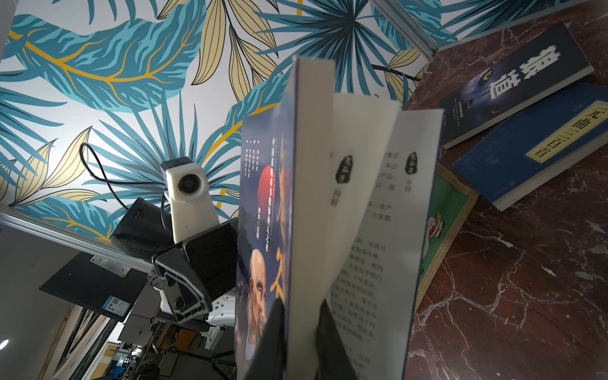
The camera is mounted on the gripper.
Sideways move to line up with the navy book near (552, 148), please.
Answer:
Around 36.5cm to the right.
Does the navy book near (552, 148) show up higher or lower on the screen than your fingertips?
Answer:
In the shot, the navy book near (552, 148) appears higher than the fingertips.
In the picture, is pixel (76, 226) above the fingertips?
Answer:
Yes.
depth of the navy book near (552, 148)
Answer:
Approximately 30.9cm.
